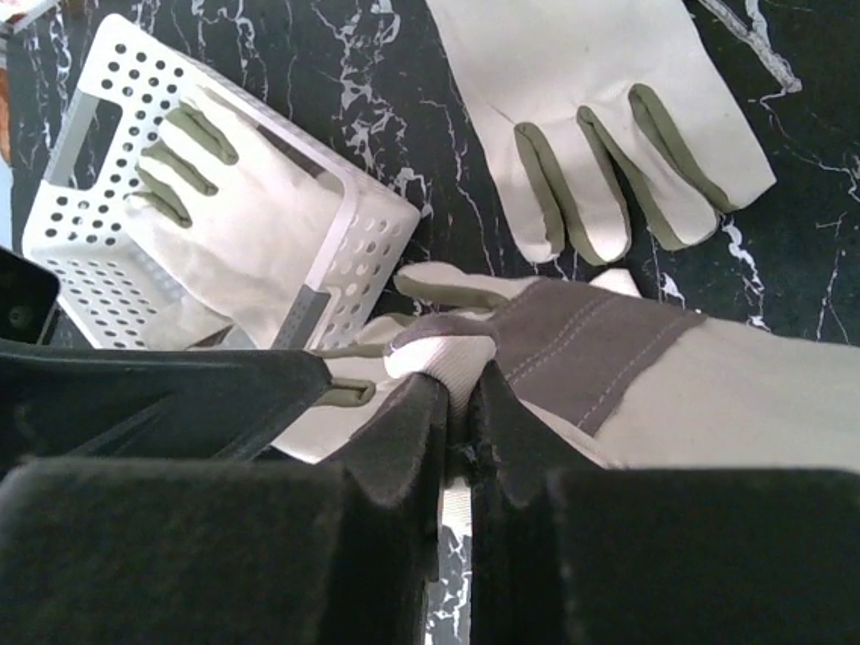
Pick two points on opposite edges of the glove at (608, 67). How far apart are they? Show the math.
True span ~ 13.5 cm
Endpoints: (471, 119), (697, 35)
Apparent span = sqrt((697 - 471)**2 + (119 - 35)**2) = 241 px
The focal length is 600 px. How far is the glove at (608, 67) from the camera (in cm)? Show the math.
Depth = focal length * true span / apparent span = 600 * 13.5 / 241 = 33.6 cm
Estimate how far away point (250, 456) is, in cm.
13.6
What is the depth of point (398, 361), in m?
0.124
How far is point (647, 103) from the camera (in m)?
0.308
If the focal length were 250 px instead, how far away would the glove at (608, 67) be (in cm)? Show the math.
Depth = focal length * true span / apparent span = 250 * 13.5 / 241 = 14.0 cm
